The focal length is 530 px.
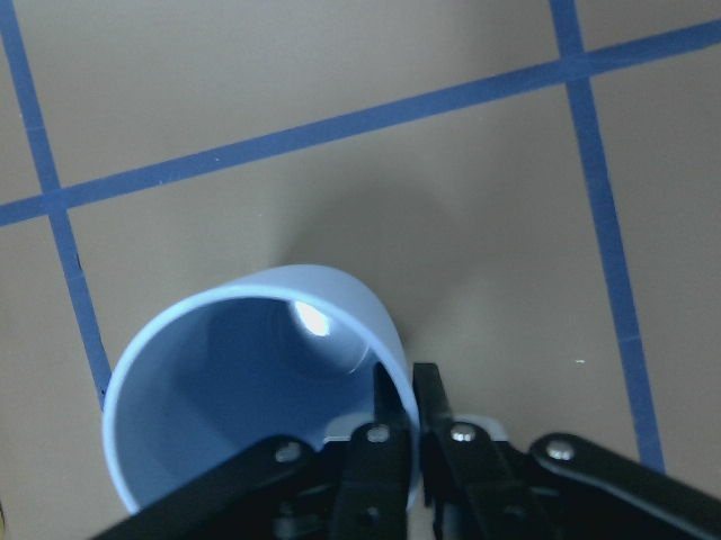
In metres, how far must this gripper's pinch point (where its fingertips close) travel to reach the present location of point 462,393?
0.083

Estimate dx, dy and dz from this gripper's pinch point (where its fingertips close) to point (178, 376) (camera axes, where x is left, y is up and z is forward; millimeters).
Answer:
(70, 5, 3)

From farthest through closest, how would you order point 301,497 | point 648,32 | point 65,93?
point 65,93
point 648,32
point 301,497

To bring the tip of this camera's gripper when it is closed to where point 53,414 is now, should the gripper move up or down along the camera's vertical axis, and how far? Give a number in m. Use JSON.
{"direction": "down", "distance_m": 0.033}

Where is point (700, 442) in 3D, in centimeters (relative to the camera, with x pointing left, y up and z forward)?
(-14.4, -7.6, 22.9)

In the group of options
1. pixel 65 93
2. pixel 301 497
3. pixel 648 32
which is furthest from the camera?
pixel 65 93

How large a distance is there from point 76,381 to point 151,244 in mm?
78

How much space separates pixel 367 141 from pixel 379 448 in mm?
150

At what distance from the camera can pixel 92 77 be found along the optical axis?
0.771 feet

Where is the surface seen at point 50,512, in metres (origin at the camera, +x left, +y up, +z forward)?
(0.160, -0.123, 0.262)

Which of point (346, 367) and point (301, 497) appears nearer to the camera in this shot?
point (301, 497)

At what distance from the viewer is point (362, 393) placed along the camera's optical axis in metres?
0.207

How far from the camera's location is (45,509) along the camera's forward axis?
10.33 inches

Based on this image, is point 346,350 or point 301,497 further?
point 346,350

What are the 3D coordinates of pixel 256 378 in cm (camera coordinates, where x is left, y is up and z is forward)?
(4.4, -4.3, 20.7)

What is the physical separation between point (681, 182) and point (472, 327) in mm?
105

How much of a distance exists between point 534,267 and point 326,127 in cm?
10.8

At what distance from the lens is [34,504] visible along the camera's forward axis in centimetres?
26.3

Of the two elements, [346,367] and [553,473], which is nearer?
[553,473]

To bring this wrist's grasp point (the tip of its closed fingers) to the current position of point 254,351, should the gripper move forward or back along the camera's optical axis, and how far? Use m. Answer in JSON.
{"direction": "forward", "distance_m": 0.052}

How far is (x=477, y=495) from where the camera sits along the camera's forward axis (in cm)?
9.1

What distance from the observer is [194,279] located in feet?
0.793

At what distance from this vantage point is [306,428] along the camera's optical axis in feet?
0.647

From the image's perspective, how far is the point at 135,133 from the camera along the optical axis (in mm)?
236

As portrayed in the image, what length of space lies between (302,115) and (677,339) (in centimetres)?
18.8

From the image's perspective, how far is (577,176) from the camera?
0.724 ft

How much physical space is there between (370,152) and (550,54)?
3.30 inches
